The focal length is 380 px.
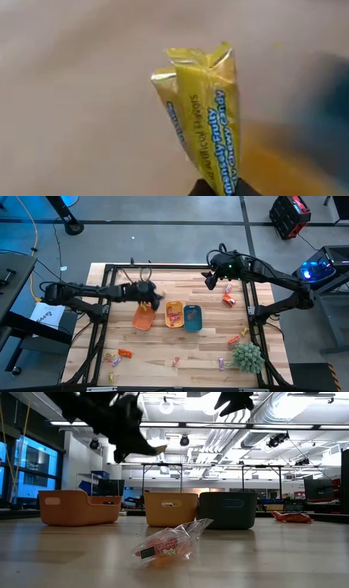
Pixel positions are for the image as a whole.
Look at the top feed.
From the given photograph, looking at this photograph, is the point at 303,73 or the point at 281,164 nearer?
the point at 281,164

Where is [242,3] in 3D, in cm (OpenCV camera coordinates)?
(7.1, -9.7, 40.2)

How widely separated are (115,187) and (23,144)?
0.06m

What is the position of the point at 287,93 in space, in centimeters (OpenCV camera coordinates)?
(10.5, -0.4, 35.2)

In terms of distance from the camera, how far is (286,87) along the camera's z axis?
13.98 inches

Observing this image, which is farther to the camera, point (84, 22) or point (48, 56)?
point (84, 22)

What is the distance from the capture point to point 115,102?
28.3 cm

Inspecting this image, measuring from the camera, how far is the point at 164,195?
0.835 ft

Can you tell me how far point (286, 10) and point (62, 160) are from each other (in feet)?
0.97

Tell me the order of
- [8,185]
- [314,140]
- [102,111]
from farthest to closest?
[314,140], [102,111], [8,185]

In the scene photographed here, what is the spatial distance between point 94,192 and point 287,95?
0.20 m

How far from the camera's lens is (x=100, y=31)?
31.5 centimetres

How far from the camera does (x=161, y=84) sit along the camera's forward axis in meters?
0.10

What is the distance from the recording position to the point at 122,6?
340mm

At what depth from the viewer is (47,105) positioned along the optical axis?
264mm

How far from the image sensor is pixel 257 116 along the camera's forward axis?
1.058 feet

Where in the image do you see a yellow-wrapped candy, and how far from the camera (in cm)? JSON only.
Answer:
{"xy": [203, 118], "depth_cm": 9.5}
